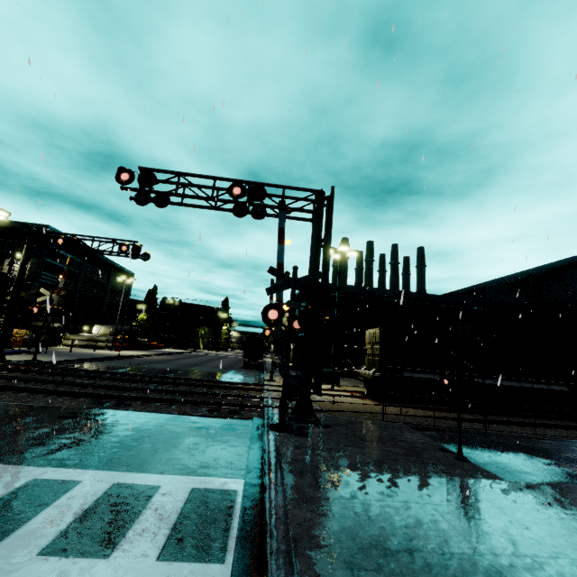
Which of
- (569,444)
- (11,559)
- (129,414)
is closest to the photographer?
(11,559)

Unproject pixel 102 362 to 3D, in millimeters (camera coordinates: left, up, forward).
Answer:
(16314, -6518, 25281)

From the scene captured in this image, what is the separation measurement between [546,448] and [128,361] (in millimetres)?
30731

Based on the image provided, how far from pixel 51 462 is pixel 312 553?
5.57 meters

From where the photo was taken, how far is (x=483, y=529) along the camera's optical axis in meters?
4.38

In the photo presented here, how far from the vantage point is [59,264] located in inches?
1550

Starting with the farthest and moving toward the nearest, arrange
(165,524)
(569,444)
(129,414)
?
(569,444), (129,414), (165,524)

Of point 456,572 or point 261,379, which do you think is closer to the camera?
point 456,572

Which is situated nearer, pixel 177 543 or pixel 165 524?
pixel 177 543

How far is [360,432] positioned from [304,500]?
5103 millimetres

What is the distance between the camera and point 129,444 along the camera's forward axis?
7148mm

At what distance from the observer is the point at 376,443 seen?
8273 millimetres

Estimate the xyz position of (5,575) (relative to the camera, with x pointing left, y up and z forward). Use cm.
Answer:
(307, -312, 313)

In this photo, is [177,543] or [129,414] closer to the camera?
[177,543]

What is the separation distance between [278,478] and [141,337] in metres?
81.0

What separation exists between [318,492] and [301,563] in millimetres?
1803

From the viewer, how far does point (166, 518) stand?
4.37 meters

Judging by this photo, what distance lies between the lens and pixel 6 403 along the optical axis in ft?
32.2

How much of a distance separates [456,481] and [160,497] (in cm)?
587

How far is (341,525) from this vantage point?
4160 millimetres

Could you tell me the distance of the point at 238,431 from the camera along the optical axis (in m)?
9.08

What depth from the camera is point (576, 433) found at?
12.2m

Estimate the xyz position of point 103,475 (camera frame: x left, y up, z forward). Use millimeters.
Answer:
(3535, -3569, 5504)
